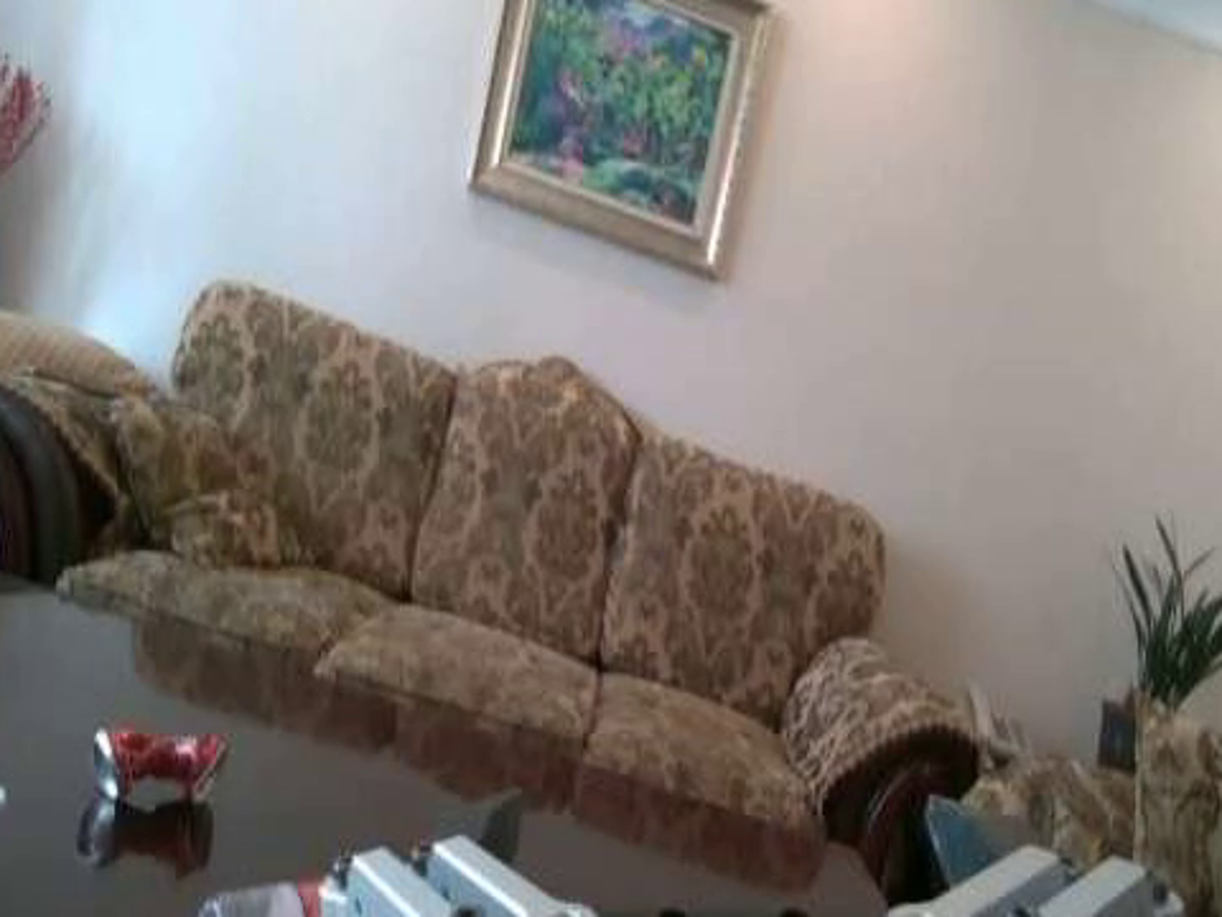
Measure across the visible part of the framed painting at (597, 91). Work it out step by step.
Actual span ≈ 79.3 cm
Edges: (494, 72), (749, 121)
Span in the image = √((749 − 494)² + (121 − 72)²) = 260 px
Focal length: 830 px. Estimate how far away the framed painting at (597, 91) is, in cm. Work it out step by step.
Distance from the camera = focal length × actual span / span in the image = 830 × 79.3 / 260 = 253.2 cm
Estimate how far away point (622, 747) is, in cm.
174.5
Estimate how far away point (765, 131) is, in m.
2.595
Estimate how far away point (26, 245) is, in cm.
251.5
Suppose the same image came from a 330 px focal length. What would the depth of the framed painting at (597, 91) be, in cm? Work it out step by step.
Distance from the camera = focal length × actual span / span in the image = 330 × 79.3 / 260 = 100.7 cm
